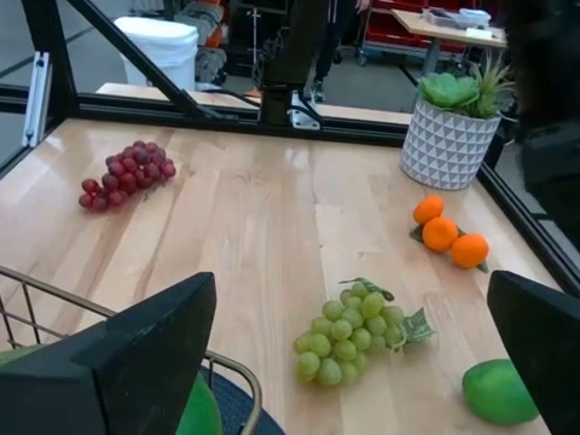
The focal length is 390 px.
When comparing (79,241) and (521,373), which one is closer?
(521,373)

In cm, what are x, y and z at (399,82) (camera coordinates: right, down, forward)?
(108.6, -133.2, 380.2)

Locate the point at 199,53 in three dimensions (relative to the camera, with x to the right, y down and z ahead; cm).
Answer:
(-62.3, -114.2, 276.3)

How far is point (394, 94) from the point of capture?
3.490 m

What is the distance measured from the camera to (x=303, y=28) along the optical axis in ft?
1.876

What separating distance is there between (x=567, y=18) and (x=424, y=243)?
1.078ft

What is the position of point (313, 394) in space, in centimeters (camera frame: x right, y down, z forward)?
(2.1, 15.1, 33.0)

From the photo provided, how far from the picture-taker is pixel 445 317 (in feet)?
1.349

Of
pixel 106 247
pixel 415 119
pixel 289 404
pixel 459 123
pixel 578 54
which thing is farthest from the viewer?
pixel 415 119

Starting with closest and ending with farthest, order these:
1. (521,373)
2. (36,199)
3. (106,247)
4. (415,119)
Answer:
1. (521,373)
2. (106,247)
3. (36,199)
4. (415,119)

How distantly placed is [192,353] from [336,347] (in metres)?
0.256

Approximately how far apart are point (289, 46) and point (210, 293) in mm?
567

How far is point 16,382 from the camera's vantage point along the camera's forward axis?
0.047 metres

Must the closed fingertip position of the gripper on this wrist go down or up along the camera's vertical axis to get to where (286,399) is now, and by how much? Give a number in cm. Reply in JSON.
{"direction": "down", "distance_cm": 13.3}

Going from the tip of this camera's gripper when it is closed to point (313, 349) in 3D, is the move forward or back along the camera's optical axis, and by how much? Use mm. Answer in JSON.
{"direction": "forward", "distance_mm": 213}

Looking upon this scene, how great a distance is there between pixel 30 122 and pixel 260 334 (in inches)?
19.87

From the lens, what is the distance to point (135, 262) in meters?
0.435

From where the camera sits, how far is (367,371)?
1.154 ft

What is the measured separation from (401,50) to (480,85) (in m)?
3.741

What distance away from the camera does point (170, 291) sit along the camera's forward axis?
0.297 feet

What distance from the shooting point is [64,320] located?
1.208 feet

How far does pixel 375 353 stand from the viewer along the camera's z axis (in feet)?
1.204

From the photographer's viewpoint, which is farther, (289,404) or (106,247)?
(106,247)

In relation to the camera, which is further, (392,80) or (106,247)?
(392,80)

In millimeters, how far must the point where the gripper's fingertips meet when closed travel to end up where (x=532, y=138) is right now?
164

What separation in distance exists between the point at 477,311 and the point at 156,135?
559 mm

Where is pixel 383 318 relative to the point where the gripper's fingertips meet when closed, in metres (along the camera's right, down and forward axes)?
(0.069, 0.073, 0.244)
